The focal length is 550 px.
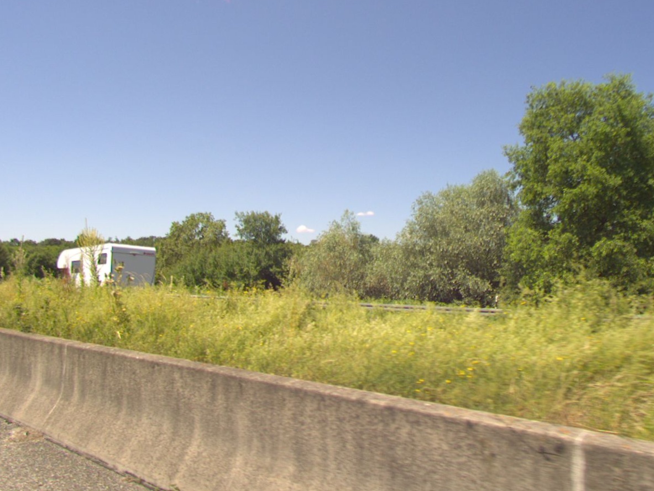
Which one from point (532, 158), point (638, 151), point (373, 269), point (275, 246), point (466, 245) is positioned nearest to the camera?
point (638, 151)

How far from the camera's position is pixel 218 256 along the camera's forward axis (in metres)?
61.3

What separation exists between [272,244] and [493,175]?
26.8 meters

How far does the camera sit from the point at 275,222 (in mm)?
55664

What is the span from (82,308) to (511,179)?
90.6 ft

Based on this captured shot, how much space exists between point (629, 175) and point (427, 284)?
42.3 feet

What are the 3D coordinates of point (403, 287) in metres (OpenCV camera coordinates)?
(4.83, 2.56, 34.27)

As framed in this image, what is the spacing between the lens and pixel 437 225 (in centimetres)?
3620

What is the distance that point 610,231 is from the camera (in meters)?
30.6

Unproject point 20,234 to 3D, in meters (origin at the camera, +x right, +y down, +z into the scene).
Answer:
(-4.97, -0.16, 9.06)

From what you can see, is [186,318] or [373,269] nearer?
[186,318]

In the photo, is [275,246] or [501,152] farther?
[275,246]

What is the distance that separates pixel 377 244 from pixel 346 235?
2553 mm

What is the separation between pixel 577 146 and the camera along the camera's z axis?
2717cm

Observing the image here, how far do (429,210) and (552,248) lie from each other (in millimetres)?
10092

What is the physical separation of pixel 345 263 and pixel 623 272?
17616 mm

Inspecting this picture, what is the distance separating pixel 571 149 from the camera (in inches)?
1055

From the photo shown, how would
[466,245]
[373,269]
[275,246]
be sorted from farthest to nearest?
[275,246], [373,269], [466,245]

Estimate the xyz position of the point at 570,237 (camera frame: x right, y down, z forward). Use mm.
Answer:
(11491, -380, 25845)

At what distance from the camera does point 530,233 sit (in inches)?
1145

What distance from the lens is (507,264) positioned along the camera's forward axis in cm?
3464

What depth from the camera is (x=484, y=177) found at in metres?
36.7

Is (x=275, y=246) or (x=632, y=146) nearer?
(x=632, y=146)
